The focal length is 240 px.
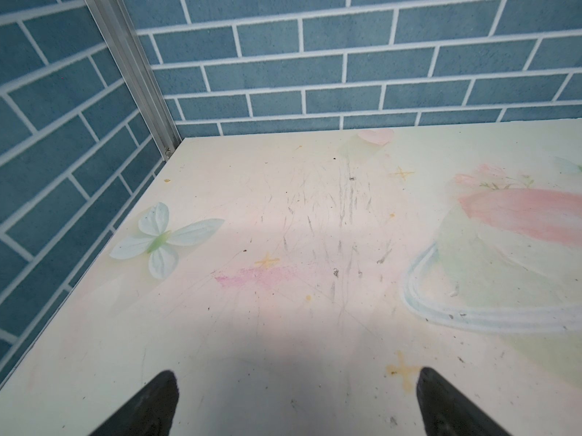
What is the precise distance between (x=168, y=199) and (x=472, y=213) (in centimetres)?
35.3

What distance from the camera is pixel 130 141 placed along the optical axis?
0.405 m

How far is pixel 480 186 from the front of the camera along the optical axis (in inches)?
10.98

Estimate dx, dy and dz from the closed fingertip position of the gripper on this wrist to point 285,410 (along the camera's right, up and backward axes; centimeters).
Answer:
(-0.4, -5.8, -6.0)

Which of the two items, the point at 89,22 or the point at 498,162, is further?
the point at 89,22

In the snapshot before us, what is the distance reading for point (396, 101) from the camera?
40.9 centimetres

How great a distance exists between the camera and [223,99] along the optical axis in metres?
0.435

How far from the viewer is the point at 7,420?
0.162 meters

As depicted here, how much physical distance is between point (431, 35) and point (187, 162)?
0.383 m

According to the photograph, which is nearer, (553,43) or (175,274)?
(175,274)

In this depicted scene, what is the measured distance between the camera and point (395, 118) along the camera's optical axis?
0.425m

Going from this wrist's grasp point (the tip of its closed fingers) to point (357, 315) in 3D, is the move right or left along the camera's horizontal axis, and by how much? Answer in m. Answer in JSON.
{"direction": "right", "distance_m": 0.052}

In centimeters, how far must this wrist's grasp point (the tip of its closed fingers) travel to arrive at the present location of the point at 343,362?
9.2

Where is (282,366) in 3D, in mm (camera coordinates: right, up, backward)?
(-6, -100, -168)

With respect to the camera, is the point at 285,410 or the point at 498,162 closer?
the point at 285,410

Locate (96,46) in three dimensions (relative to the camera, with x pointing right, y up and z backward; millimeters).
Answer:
(-261, 215, -353)

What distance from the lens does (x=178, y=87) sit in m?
0.430

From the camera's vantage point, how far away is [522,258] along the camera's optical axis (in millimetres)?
209

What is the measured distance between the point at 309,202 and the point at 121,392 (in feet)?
0.751

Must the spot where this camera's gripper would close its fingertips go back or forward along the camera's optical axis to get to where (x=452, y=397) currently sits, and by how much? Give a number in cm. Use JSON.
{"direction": "back", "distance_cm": 2.0}

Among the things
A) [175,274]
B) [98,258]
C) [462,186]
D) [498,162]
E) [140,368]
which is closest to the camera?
[140,368]

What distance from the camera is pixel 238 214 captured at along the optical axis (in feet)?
0.942

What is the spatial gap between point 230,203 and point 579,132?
47.2cm

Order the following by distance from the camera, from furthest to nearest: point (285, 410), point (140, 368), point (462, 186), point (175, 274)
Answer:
point (462, 186) → point (175, 274) → point (140, 368) → point (285, 410)

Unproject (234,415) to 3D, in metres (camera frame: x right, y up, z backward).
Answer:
(-0.036, -0.120, -0.150)

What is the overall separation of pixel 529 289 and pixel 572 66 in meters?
0.359

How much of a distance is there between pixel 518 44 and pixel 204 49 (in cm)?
43.9
